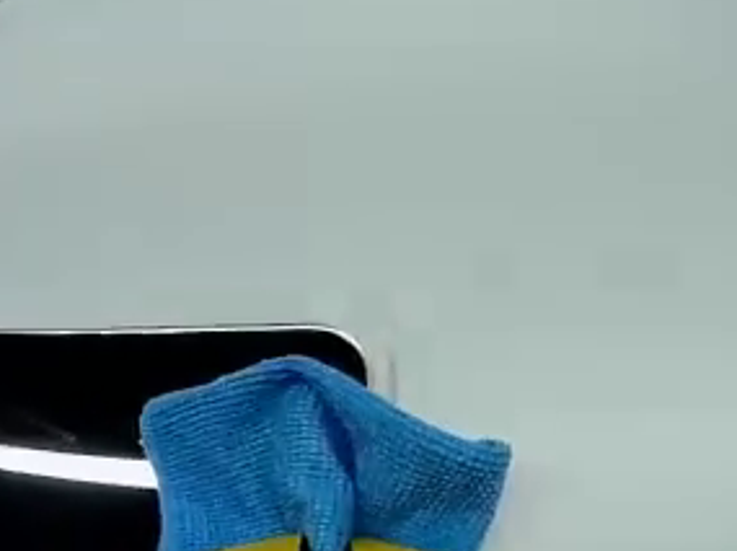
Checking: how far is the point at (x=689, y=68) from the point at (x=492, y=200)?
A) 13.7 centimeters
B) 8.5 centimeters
A
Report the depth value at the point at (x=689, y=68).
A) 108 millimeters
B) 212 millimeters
B
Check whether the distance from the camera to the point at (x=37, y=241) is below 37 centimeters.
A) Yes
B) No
A
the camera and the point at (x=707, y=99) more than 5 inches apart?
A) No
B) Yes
B
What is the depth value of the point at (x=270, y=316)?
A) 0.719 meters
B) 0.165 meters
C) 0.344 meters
B
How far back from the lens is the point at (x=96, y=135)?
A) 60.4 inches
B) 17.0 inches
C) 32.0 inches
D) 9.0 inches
D
